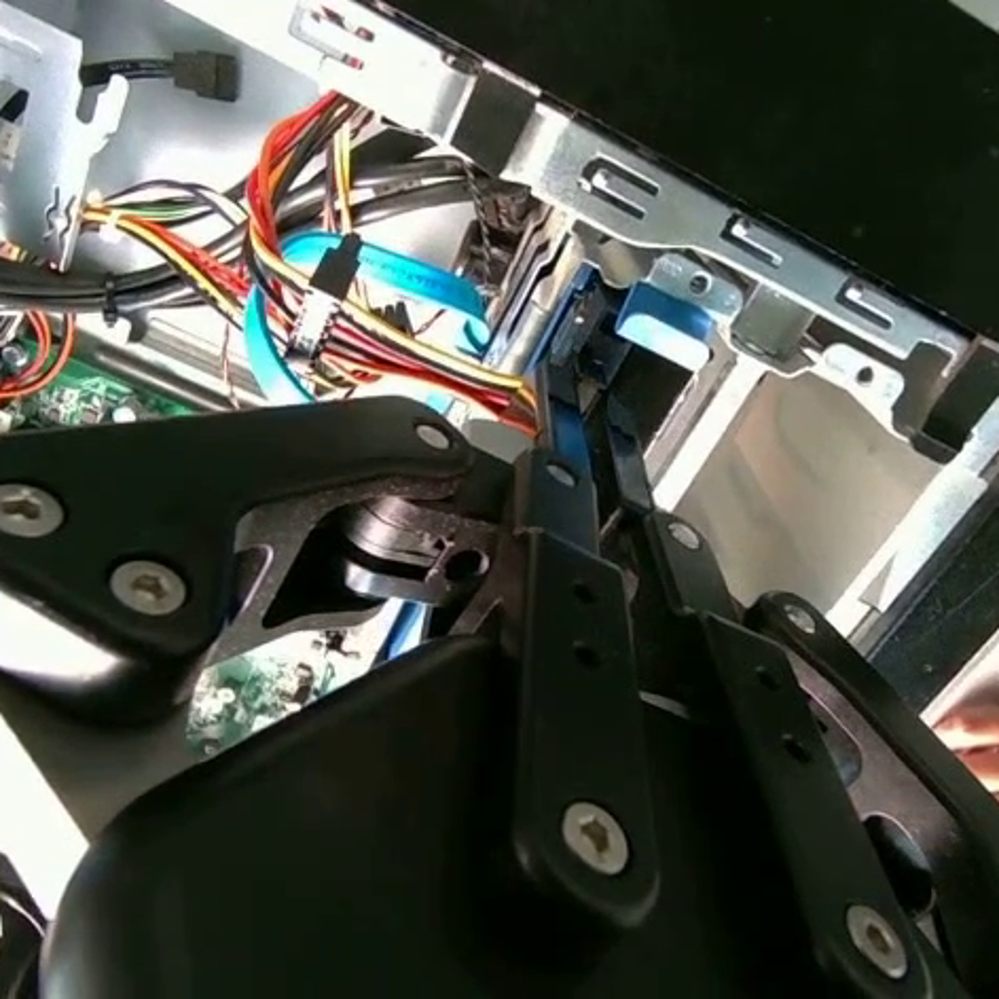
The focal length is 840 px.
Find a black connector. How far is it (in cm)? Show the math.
Location: (206, 73)
Edge pixels: (174, 76), (238, 76)
Size in pixels = 238 - 174 = 64 px
Physical size ≈ 2.0 cm
Depth = focal length × physical size / size in pixels = 840 × 2.0 / 64 = 26.2 cm
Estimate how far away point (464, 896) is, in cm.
6.3
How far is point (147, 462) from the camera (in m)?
0.08
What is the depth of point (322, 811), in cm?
6.4
